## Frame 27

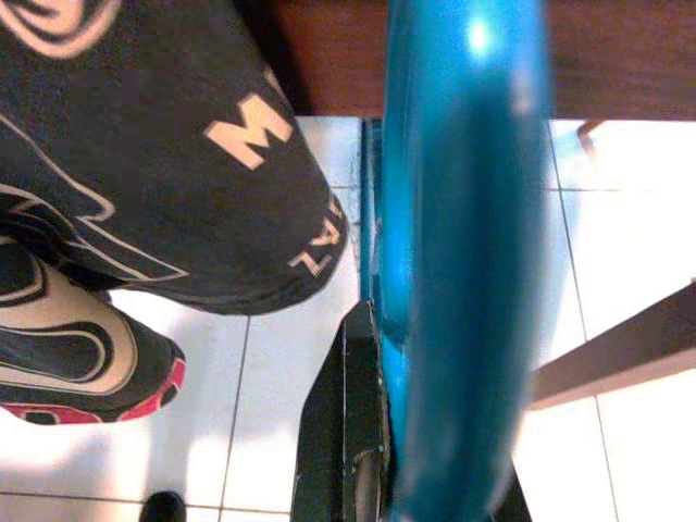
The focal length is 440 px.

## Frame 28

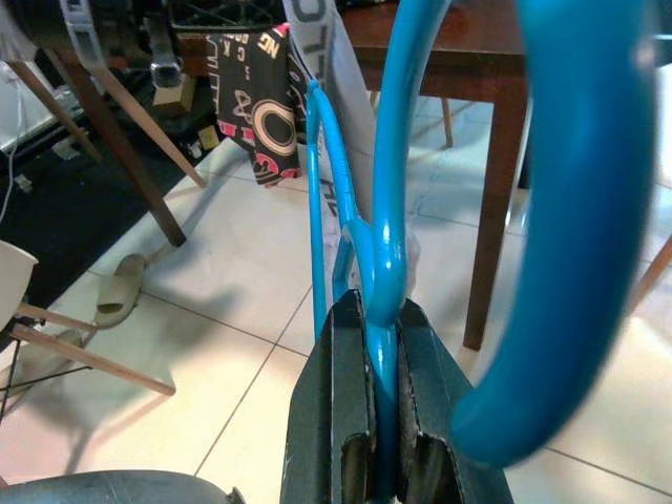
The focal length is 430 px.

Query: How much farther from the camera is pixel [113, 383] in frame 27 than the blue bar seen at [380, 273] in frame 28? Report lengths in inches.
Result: 4.3 in
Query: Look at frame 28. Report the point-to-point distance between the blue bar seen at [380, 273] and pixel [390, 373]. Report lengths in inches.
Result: around 0.7 in
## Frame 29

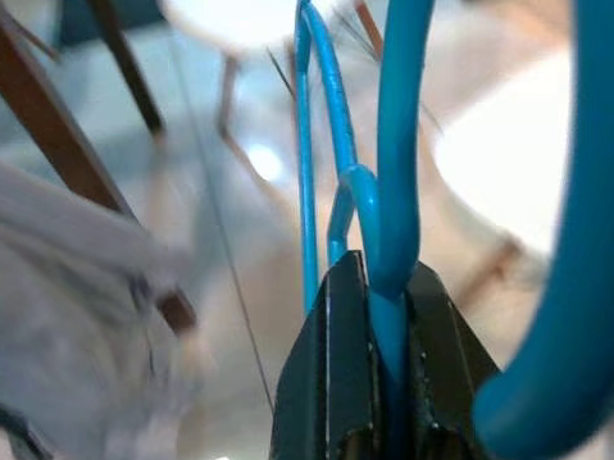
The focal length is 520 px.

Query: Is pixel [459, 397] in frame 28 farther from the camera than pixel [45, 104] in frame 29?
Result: no
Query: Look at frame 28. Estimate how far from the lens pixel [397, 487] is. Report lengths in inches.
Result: around 2.7 in
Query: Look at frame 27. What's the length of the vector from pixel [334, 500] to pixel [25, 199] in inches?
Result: around 4.3 in
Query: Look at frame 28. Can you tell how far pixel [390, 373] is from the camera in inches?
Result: around 2.9 in
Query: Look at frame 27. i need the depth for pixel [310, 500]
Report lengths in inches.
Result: around 2.4 in
